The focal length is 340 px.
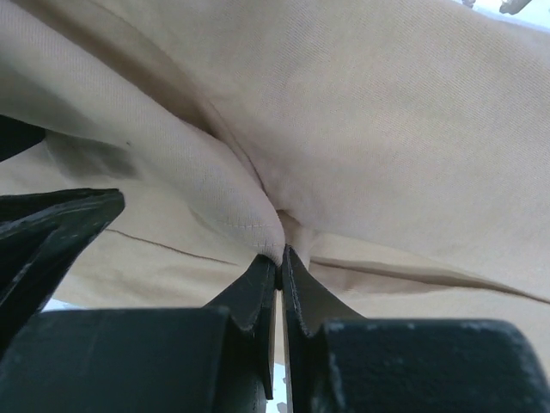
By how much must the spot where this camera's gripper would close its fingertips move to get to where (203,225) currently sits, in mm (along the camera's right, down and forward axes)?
(-40, -11, 29)

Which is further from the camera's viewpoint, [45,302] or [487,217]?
[487,217]

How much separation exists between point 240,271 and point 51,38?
13.6cm

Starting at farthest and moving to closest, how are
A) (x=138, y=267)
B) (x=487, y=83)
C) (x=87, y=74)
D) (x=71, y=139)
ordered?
(x=138, y=267) > (x=71, y=139) > (x=487, y=83) > (x=87, y=74)

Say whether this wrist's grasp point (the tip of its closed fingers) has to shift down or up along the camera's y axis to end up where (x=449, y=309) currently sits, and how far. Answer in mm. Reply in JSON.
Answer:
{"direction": "down", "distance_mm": 41}

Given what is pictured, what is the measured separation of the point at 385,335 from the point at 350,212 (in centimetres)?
13.3

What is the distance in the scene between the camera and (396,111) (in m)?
0.143

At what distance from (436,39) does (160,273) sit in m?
0.186

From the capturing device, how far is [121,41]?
127mm

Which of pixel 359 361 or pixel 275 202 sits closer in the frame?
pixel 359 361

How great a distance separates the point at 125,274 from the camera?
0.677 ft

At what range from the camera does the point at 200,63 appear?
12.5cm

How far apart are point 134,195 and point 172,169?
62 mm

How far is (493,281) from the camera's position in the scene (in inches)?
7.49

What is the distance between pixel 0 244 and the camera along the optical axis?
100mm

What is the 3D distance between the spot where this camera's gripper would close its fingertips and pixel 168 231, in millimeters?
72

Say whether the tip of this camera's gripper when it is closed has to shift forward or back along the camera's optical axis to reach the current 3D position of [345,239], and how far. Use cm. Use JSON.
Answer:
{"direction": "forward", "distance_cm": 3.3}

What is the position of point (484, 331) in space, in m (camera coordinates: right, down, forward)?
(0.020, 0.012, 0.032)

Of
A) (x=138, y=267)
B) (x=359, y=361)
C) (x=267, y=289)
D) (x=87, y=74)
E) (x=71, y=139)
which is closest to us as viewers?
(x=359, y=361)

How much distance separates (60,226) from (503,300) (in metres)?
0.227

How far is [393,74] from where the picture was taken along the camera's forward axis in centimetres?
13.4

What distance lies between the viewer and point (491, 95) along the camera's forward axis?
0.139 meters

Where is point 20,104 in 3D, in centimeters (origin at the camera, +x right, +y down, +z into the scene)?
(-10.4, -4.3, 13.2)

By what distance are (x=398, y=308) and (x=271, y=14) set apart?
6.67 inches

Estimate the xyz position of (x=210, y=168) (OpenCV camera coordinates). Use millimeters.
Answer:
(-27, -16, 128)

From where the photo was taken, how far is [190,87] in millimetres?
133

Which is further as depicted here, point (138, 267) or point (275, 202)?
point (138, 267)
